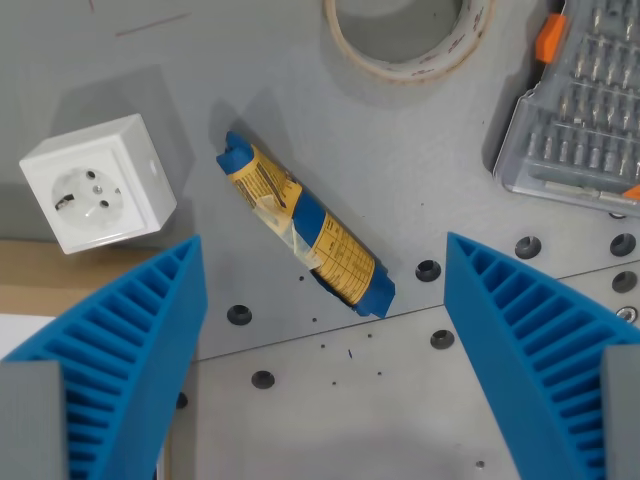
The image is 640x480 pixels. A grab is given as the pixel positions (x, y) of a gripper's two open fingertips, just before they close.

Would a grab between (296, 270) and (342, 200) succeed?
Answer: Yes

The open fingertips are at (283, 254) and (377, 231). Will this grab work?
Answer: Yes

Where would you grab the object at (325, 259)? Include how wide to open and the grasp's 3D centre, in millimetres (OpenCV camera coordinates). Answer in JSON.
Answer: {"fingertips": [[282, 245], [336, 198]], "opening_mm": 49, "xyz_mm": [-9, -16, 398]}

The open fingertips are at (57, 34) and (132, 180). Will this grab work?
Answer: No

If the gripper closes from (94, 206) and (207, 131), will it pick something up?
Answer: No

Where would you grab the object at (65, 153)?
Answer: [[67, 112], [134, 244]]

